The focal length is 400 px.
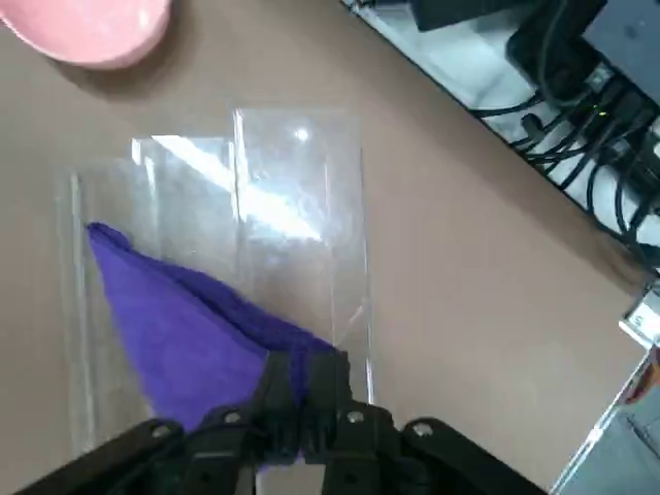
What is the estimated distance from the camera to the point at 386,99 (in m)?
0.371

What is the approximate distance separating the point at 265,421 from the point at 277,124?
0.175 m

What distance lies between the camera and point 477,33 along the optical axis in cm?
36.7

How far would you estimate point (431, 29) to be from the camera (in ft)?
1.138

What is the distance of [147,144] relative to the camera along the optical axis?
0.366m

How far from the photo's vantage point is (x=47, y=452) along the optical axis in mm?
360

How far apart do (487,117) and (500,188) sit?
0.221 feet

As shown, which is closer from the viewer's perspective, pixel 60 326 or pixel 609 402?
pixel 60 326

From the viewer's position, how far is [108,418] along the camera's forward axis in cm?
36.5

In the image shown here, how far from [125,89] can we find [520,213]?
0.386m

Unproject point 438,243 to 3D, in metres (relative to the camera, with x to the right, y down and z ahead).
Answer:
(0.100, -0.008, 0.378)

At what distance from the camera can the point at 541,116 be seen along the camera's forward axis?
36.2cm

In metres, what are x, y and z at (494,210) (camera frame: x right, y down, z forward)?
(0.153, -0.039, 0.378)

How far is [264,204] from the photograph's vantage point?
241mm

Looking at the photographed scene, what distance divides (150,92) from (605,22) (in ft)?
1.278

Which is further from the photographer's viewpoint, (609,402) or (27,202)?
(609,402)

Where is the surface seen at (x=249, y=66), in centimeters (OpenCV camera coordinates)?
(-7.8, -17.2, 36.9)

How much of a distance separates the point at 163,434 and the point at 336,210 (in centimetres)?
17.1

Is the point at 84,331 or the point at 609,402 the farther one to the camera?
the point at 609,402

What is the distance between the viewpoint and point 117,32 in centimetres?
35.1

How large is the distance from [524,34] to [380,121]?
149 mm
